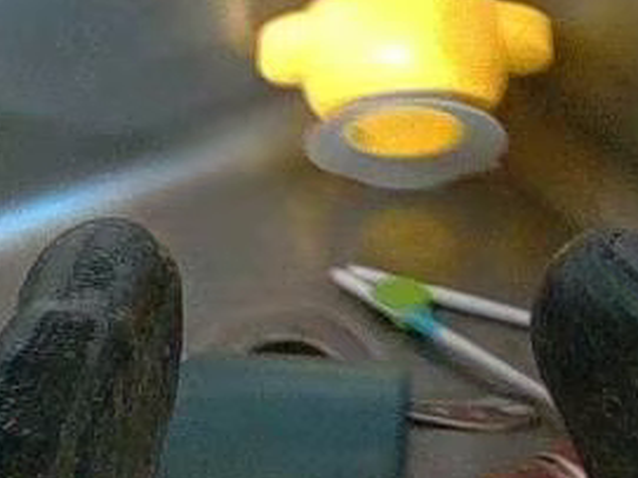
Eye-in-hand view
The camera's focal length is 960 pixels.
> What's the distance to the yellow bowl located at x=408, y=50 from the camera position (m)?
~0.434 m
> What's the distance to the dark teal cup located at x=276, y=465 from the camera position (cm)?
~29.5 cm
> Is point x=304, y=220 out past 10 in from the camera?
yes
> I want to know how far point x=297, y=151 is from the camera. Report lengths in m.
~0.498 m
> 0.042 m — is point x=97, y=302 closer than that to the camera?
no
